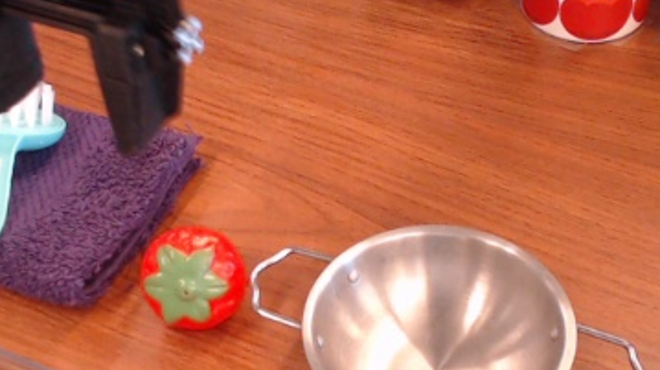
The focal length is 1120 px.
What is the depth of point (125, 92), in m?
0.334
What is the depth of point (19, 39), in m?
0.375
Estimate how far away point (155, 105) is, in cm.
36.0
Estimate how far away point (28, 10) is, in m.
0.344
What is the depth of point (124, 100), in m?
0.337
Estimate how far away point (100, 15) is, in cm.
33.1
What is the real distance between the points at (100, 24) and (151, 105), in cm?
3.9
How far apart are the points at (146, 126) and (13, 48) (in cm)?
6.2
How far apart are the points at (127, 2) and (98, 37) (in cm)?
1.3
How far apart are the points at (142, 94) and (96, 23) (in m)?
0.025
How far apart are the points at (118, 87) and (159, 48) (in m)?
0.017
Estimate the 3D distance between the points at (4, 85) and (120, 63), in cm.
6.8
